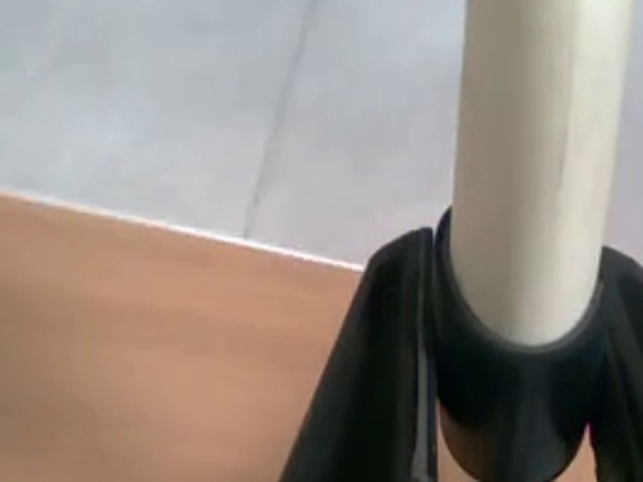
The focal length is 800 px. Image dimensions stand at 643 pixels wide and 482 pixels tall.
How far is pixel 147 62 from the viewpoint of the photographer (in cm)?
67.2

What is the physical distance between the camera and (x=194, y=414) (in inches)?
23.53

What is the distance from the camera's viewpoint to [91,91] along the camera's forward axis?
69.3cm

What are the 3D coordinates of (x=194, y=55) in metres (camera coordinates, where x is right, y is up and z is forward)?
(-0.096, 0.147, 0.667)

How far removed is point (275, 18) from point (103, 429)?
332 mm

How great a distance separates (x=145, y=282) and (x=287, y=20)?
0.24 meters

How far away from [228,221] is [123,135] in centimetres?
12.2

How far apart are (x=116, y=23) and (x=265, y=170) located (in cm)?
17.4

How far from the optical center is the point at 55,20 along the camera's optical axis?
0.65 metres

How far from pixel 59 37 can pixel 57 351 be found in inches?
9.47

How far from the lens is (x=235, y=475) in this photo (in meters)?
0.57

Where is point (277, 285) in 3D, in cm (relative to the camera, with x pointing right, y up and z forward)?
(-3.5, -3.9, 72.4)

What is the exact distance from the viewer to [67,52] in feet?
2.20

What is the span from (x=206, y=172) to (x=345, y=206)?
13.1cm

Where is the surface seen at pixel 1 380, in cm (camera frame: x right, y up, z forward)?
(-21.5, -9.6, 57.6)

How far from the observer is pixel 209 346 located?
2.136ft

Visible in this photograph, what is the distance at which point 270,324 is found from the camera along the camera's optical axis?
68.8cm

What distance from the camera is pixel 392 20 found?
643mm
